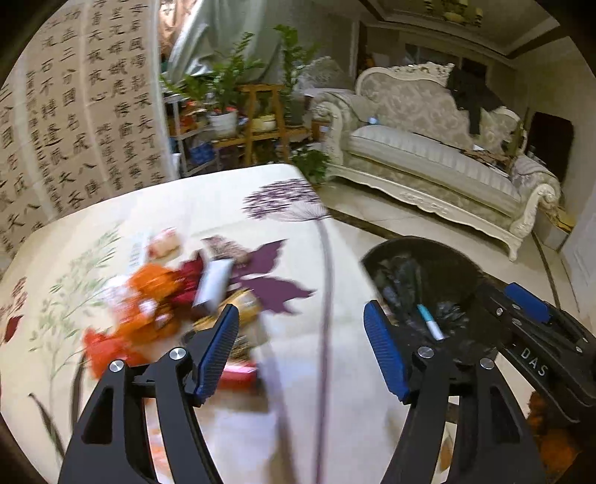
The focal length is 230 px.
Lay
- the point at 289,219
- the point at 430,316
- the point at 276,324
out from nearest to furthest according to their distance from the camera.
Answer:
the point at 276,324, the point at 289,219, the point at 430,316

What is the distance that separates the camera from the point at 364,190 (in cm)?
166.7

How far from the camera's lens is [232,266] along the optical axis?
232mm

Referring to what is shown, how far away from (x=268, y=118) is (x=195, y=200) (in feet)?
3.233

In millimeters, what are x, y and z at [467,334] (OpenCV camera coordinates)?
(306, 156, 317)

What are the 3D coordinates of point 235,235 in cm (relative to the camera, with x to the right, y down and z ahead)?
(-7.9, -1.8, 26.9)

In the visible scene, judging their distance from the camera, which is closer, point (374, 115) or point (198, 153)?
point (198, 153)

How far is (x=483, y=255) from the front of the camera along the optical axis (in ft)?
3.837

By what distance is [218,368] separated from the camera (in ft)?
0.258

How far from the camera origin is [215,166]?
141.7 cm

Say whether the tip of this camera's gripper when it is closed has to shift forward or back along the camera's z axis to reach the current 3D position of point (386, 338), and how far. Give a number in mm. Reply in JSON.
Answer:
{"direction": "back", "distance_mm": 44}

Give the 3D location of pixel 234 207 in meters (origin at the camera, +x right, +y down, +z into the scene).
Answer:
(-0.096, -0.061, 0.315)

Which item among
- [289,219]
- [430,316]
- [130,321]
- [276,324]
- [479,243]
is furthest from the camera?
[479,243]

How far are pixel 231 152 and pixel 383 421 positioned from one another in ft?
4.909

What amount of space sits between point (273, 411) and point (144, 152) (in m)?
1.088

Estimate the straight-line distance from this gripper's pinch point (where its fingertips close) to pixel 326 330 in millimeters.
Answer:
61

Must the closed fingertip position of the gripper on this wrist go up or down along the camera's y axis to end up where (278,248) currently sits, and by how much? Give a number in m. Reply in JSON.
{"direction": "up", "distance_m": 0.037}

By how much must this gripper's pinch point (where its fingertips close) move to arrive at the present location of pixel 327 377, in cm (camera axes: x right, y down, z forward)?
(2.0, 6.0, 1.9)

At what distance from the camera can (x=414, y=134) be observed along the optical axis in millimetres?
1410

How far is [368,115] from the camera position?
157.1 centimetres

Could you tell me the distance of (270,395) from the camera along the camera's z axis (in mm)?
139

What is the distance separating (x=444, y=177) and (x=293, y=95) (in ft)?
3.374

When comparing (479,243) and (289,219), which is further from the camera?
(479,243)

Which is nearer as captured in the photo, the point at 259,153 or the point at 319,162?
the point at 259,153

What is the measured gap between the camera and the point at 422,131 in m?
1.543

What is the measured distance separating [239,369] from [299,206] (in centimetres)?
23.0

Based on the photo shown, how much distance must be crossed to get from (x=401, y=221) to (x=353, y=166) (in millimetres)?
511
